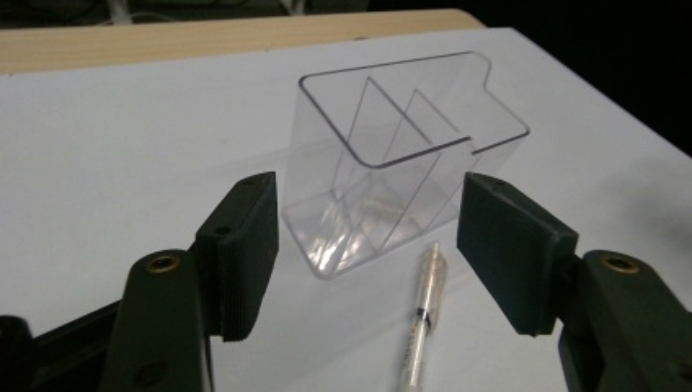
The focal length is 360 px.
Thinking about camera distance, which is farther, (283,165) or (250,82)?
(250,82)

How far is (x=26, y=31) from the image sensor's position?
1.047 ft

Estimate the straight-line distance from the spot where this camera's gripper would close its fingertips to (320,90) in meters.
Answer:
0.084

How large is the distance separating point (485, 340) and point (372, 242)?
0.297ft

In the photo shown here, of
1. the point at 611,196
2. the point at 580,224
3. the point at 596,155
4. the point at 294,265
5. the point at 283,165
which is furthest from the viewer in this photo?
the point at 596,155

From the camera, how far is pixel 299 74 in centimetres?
33.8

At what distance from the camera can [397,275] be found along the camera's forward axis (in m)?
0.228

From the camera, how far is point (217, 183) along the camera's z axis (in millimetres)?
241

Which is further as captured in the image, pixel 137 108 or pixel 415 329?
pixel 137 108

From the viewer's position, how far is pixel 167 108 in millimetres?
274

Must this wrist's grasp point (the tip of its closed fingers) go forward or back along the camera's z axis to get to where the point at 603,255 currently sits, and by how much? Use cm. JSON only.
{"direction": "back", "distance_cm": 4.0}

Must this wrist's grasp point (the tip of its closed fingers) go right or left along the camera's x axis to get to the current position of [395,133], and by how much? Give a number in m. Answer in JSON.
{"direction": "right", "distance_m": 0.021}

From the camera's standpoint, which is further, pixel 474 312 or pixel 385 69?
pixel 474 312

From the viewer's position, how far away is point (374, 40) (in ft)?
1.351

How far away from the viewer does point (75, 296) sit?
179mm

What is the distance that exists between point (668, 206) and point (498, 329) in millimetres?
261

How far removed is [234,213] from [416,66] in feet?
0.510

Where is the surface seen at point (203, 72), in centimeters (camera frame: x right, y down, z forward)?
(-12.6, -10.9, 31.0)

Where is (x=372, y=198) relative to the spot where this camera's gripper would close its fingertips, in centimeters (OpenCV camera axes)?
(0.2, -0.1, 4.8)

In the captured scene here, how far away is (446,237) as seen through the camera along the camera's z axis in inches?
10.04

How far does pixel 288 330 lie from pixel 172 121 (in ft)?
0.590

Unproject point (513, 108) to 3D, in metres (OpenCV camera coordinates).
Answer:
(0.183, -0.096, 0.387)

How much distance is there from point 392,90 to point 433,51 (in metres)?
0.264

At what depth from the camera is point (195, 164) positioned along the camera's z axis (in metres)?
0.247

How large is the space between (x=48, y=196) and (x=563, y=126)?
461mm

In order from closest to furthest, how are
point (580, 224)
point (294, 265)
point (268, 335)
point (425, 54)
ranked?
point (268, 335) → point (294, 265) → point (580, 224) → point (425, 54)

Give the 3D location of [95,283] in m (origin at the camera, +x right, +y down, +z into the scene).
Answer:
(-0.132, 0.046, 0.185)
